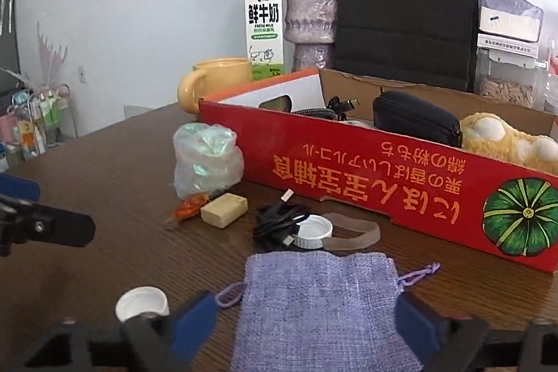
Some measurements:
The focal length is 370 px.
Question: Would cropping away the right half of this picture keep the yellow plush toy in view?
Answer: no

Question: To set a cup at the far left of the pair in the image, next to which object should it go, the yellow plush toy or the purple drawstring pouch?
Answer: the purple drawstring pouch

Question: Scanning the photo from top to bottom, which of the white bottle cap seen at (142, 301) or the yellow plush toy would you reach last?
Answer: the white bottle cap

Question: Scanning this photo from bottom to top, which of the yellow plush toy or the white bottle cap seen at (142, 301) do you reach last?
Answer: the yellow plush toy

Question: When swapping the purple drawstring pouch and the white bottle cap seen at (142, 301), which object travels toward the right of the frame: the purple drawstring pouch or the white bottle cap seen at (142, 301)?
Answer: the white bottle cap

